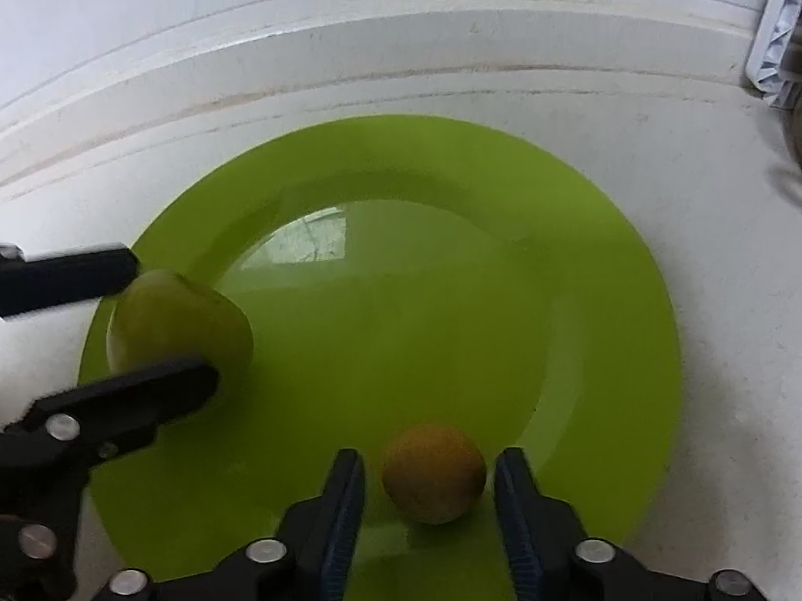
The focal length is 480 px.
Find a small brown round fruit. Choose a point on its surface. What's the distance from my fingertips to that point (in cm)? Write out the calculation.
Where the fingertips would meet: at (433, 463), depth ≈ 12.9 cm
Small brown round fruit: at (432, 469), depth ≈ 11.4 cm
Forward = object depth − fingertip depth = 11.4 − 12.9 = -1.5 cm
Right of the fingertips ≈ 0.0 cm
Down from the fingertips ≈ -0.3 cm
Distance = √(forward² + right² + down²) = √((-1.5)² + 0.0² + (-0.3)²) = 1.5 cm
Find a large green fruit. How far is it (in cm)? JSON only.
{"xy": [162, 316], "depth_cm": 12.0}
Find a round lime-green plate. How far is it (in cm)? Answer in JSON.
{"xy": [415, 272], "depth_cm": 17.9}
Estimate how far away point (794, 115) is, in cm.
21.7
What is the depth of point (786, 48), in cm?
20.5
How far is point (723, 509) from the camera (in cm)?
13.0
